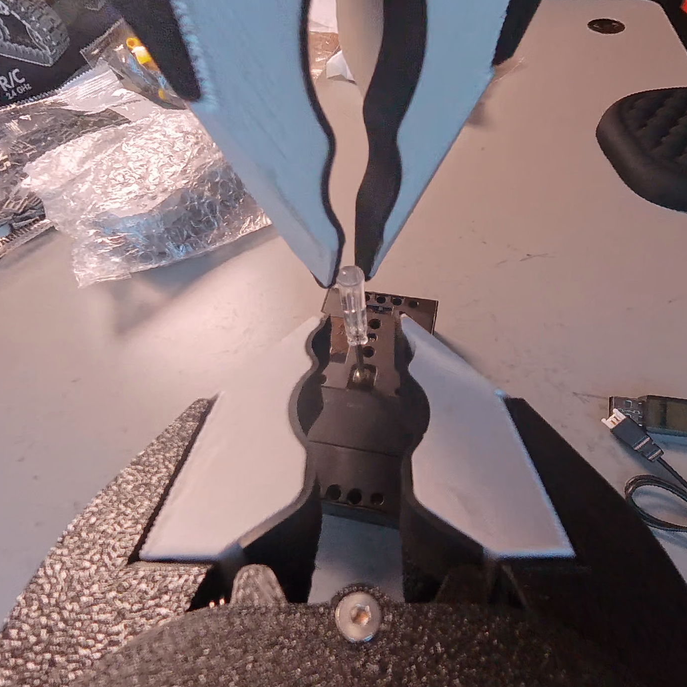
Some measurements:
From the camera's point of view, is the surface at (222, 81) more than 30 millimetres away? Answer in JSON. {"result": true}
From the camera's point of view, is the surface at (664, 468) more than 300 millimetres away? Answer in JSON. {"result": false}
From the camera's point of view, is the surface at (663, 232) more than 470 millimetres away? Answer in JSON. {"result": false}
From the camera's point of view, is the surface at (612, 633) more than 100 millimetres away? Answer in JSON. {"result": false}
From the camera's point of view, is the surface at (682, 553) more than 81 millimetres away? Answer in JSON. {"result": true}
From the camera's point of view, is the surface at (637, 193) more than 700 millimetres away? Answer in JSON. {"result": false}
